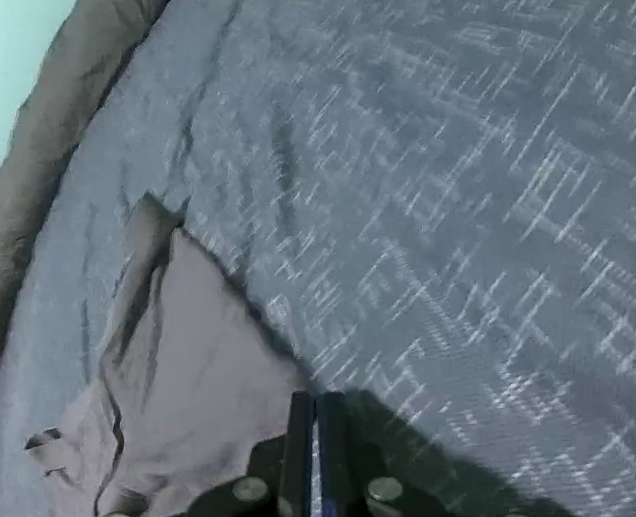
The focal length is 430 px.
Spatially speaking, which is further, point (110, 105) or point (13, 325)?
point (13, 325)

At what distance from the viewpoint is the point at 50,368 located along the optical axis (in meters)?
0.470

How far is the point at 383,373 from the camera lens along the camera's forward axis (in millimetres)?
133

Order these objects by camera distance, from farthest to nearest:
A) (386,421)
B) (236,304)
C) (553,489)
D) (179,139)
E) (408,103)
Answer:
1. (179,139)
2. (236,304)
3. (408,103)
4. (386,421)
5. (553,489)

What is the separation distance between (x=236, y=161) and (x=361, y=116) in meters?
0.105

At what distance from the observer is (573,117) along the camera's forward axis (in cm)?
10.7

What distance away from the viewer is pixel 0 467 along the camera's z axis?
2.329 ft

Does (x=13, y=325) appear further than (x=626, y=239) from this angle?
Yes

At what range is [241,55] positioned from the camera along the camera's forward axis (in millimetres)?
328

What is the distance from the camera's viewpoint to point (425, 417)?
0.115 metres

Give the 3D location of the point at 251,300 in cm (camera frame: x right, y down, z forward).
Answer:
(-3.2, 2.0, 20.1)

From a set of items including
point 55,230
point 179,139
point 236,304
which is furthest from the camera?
point 55,230

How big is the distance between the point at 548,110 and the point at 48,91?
106.4cm

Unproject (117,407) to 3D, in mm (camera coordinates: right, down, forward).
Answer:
(-140, 102, 259)

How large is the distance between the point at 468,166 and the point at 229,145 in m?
0.191

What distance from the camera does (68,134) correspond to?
838 millimetres

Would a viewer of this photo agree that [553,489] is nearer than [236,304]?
Yes

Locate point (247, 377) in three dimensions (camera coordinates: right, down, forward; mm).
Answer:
(-31, 51, 178)

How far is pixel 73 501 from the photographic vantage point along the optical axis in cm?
28.5

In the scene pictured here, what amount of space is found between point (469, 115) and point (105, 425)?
300mm

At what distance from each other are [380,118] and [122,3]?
2.932ft

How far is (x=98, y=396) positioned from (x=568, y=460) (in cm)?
31.7

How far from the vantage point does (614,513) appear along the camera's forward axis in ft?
0.217
